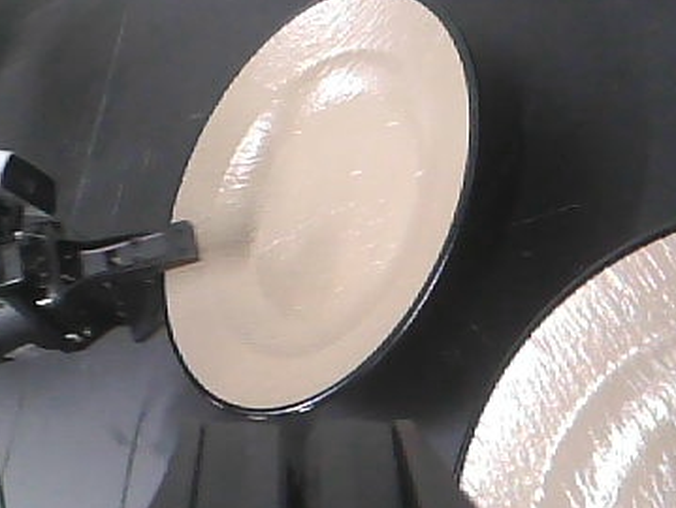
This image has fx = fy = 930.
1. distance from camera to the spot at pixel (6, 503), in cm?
about 65.5 cm
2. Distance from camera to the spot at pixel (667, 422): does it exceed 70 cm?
no
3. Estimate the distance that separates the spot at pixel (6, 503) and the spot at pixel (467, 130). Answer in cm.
about 46.5 cm
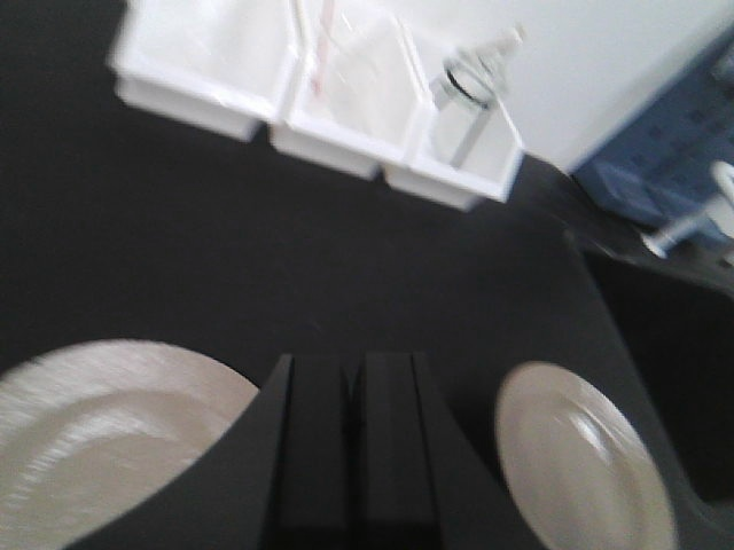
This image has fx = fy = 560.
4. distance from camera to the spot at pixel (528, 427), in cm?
about 52.6 cm
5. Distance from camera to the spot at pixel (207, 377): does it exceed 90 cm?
no
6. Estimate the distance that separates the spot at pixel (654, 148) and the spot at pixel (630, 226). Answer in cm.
about 14.6 cm
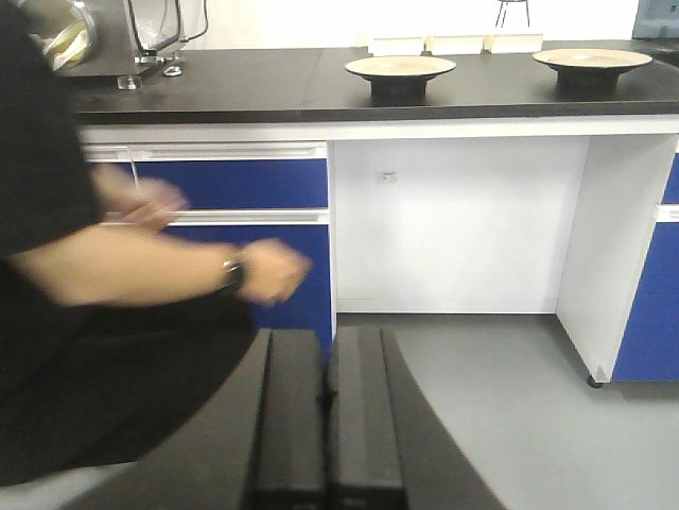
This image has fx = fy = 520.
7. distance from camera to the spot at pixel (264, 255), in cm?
about 70.0 cm
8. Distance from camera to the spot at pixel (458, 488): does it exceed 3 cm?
yes
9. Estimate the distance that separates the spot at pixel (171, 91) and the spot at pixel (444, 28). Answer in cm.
about 84.3 cm
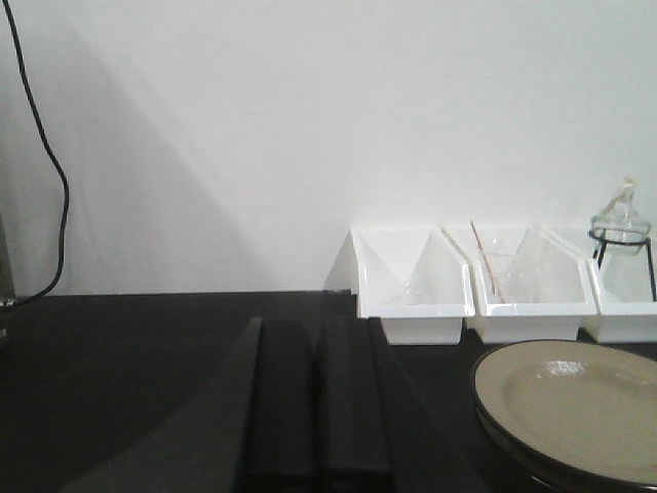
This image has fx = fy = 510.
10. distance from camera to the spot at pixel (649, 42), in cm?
about 80.9 cm
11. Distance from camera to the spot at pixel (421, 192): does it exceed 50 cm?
yes
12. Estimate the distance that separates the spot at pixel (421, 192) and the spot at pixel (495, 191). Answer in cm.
about 12.7 cm
